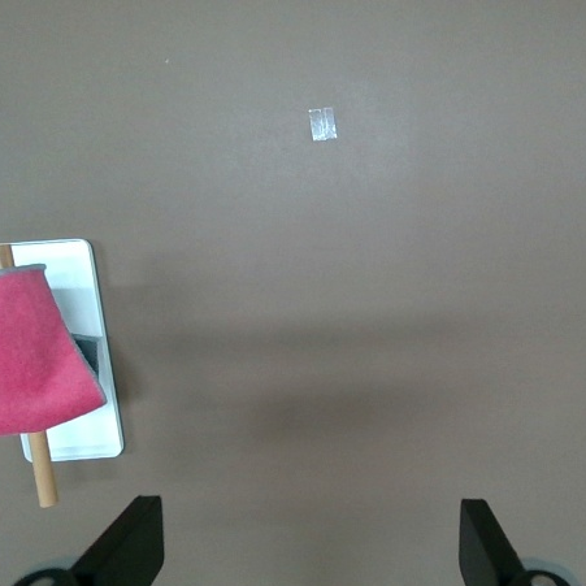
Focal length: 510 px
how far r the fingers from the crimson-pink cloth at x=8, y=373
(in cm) ~37.1 centimetres
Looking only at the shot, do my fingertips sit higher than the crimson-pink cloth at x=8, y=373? no
